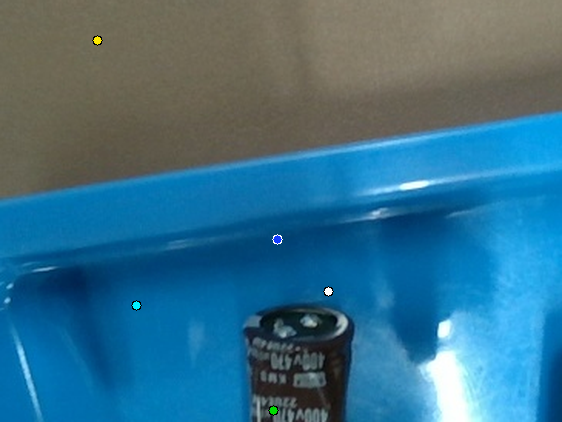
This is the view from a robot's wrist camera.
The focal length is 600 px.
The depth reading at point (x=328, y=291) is 17 centimeters.
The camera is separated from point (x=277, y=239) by 17 centimeters.
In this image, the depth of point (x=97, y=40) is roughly 16 centimeters.
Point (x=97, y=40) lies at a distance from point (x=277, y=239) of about 7 centimeters.
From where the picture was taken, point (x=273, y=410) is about 15 centimeters away.
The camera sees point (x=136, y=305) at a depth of 18 centimeters.
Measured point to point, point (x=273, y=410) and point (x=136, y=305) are 5 centimeters apart.
